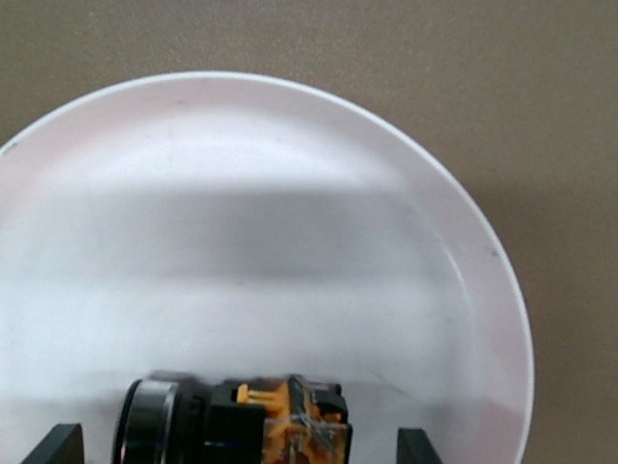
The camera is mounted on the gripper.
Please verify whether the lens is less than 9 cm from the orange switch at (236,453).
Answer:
No
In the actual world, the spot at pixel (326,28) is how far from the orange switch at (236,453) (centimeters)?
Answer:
12.4 cm
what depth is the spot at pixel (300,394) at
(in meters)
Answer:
0.161 m
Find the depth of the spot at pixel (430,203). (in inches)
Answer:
6.1 in
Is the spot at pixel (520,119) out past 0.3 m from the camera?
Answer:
No
